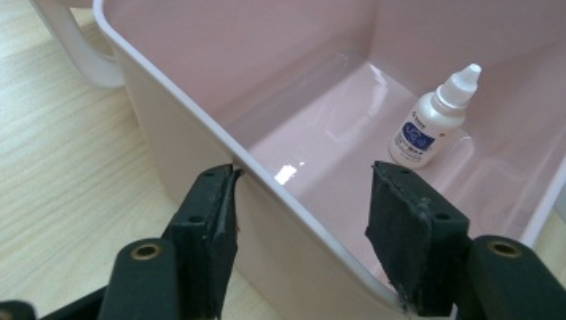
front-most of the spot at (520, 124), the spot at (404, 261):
the spot at (404, 261)
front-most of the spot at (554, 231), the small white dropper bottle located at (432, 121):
the small white dropper bottle located at (432, 121)
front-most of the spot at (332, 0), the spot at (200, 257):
the spot at (200, 257)
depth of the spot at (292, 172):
0.235m
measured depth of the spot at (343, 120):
0.266m
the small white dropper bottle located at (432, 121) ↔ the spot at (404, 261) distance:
0.155m
